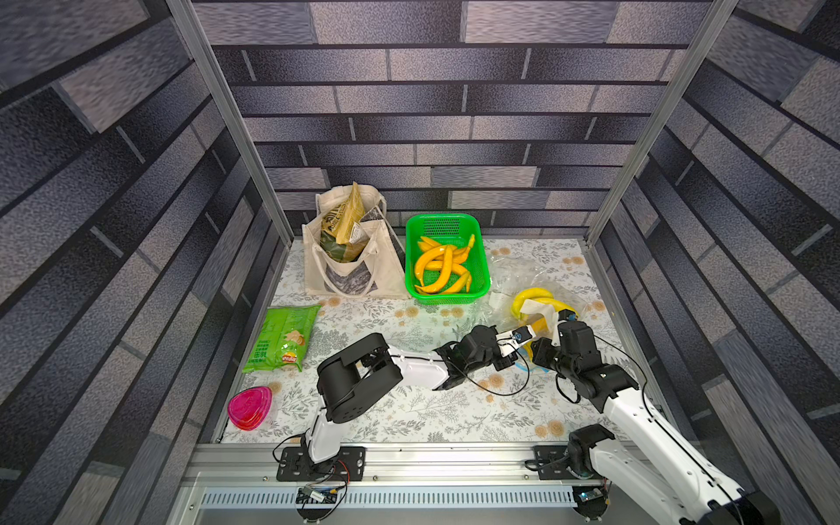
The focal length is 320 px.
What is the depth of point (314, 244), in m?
0.821
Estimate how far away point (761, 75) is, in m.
0.634
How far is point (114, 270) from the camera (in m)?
0.562
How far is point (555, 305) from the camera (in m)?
0.914
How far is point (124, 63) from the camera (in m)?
0.581
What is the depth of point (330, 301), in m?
1.052
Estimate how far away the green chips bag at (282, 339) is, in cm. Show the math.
Opposite edges: (258, 332), (307, 346)
Physical span ~ 14.5 cm
Span in the image = sqrt((307 - 258)**2 + (346 - 332)**2) = 51 px
Distance from the camera = focal length * physical span / span in the image = 320 * 14.5 / 51 = 91.0 cm
